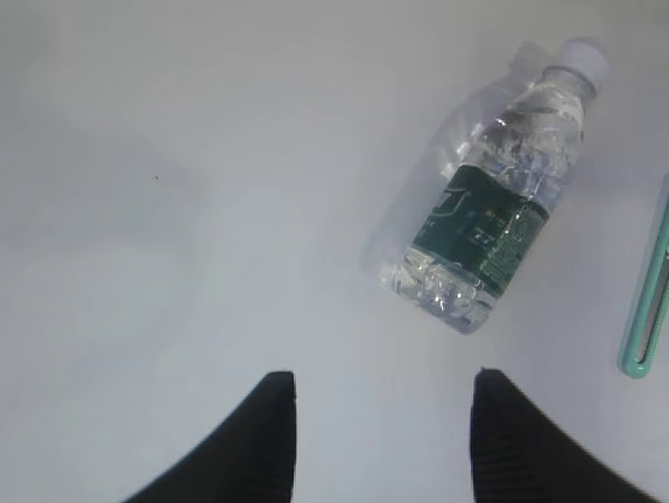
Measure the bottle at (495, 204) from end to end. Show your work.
Actual span ≈ 18.4 cm
Edge pixels: (429, 312), (593, 47)
Span in pixels = √((593 − 429)² + (312 − 47)²) = 312 px
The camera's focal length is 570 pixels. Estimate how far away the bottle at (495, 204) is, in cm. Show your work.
Distance = focal length × actual span ÷ span in pixels = 570 × 18.4 ÷ 312 = 33.6 cm
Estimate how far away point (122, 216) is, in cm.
37.1
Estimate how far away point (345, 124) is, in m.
0.371
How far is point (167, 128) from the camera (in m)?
0.373
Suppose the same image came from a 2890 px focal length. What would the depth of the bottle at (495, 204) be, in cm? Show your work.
Distance = focal length × actual span ÷ span in pixels = 2890 × 18.4 ÷ 312 = 170.4 cm
